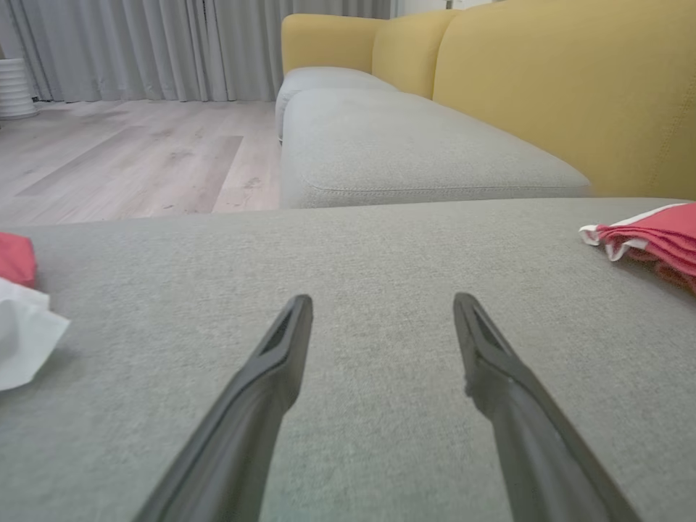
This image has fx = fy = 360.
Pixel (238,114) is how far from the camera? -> Pixel (238,114) appears at a camera distance of 2786 millimetres.
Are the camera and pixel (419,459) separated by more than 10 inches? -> No.
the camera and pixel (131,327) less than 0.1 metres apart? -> No.
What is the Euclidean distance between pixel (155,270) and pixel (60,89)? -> The distance of pixel (155,270) from pixel (60,89) is about 3908 millimetres.
